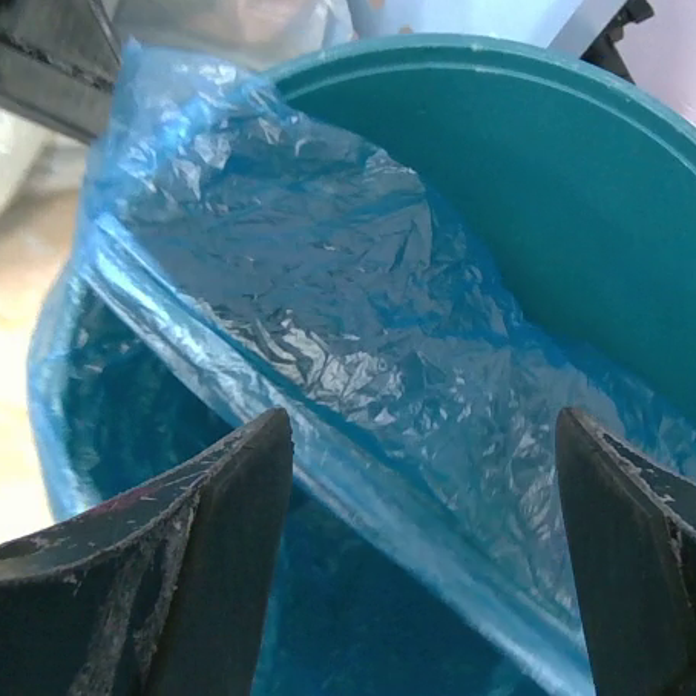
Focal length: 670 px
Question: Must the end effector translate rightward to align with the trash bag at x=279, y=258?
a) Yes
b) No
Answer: b

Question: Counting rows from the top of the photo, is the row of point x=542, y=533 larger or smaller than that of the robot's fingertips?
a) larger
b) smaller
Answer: a

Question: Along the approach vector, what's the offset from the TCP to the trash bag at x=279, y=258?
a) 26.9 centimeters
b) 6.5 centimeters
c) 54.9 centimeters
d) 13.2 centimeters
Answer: b

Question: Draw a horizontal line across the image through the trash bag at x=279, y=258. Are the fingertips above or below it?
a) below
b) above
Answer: a

